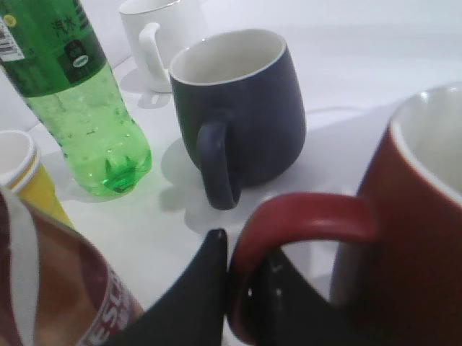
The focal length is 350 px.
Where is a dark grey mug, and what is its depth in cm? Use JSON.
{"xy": [238, 109], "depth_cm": 20.6}
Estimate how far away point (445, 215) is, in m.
0.07
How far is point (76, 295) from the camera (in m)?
0.12
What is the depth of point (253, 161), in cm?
22.6
